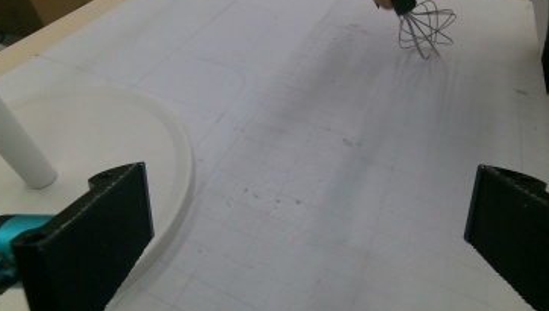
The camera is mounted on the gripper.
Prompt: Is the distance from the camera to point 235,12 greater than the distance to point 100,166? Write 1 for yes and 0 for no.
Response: 1

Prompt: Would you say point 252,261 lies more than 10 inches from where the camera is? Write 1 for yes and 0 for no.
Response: 0

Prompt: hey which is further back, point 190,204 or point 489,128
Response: Point 489,128 is further.

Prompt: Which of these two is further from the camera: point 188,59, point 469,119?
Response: The more distant is point 188,59.

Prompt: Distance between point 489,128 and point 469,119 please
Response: Approximately 0.7 inches.

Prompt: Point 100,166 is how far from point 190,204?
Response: I'd say 2.9 inches.

